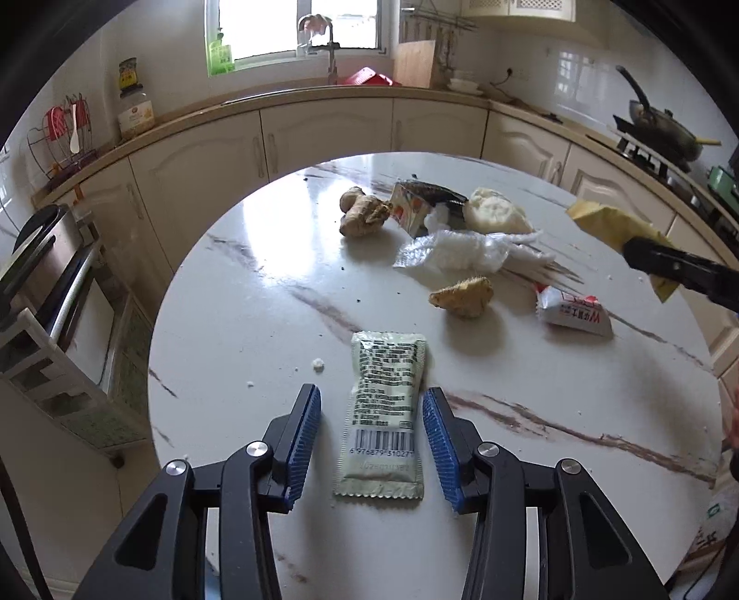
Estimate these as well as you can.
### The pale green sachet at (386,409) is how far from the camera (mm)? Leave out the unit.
125

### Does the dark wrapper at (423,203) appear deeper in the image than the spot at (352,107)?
No

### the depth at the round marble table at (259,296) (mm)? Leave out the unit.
185

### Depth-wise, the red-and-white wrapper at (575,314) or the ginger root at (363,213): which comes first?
red-and-white wrapper

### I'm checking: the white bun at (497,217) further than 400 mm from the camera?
No

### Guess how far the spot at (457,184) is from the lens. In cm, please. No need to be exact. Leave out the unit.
31

